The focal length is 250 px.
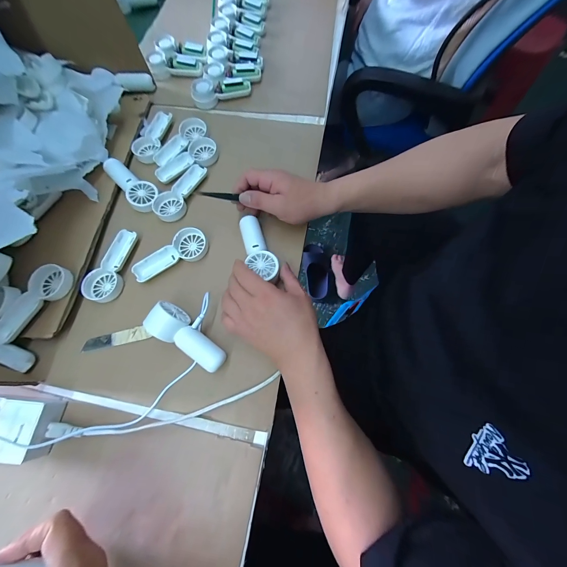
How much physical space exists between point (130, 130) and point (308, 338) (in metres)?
0.514

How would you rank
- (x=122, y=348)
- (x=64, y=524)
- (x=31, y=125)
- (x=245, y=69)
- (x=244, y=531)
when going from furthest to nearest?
(x=245, y=69) → (x=31, y=125) → (x=122, y=348) → (x=244, y=531) → (x=64, y=524)

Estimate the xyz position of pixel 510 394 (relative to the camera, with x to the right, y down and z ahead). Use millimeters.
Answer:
(170, 83, 190)

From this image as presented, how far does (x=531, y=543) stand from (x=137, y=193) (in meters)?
0.526

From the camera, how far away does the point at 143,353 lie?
338mm

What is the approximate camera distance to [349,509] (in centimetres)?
23.3

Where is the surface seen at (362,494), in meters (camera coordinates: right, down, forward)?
(0.073, 0.194, 0.232)

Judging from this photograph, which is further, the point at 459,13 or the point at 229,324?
the point at 459,13

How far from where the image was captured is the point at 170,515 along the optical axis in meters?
0.277

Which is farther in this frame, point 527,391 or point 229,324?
point 229,324

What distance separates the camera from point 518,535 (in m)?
0.137

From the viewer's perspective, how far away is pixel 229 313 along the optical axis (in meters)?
0.314

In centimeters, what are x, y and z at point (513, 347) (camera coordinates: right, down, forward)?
(18.6, 5.2, 20.4)

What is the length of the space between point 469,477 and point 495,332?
0.118 meters

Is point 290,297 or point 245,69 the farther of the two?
point 245,69

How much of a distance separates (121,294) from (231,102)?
0.407 meters

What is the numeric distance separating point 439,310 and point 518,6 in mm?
682

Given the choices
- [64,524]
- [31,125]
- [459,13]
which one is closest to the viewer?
[64,524]

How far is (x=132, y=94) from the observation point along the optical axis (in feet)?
1.591

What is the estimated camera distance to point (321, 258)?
3.629 ft

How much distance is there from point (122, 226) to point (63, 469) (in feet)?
1.039

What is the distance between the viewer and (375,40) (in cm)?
64.0

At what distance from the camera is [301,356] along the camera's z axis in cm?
27.8
